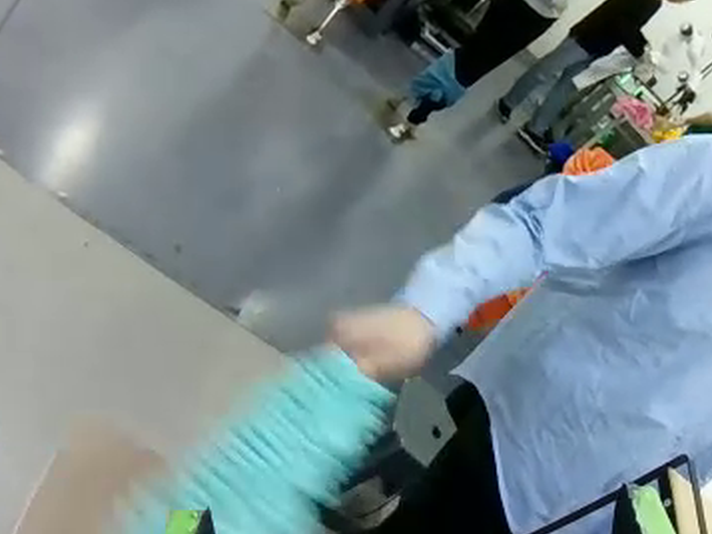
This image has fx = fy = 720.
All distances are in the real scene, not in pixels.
What is the Euclidean distance between point (379,236) and point (266,271)? Reply in plain English.
Answer: Straight line: 0.72 m.
Tell me the distance from the camera to point (148,198). Reply in plain English.
Answer: Approximately 2.18 m.
camera to point (18,120) distance pls
Reply in plain English.
Answer: Depth: 1.99 m.
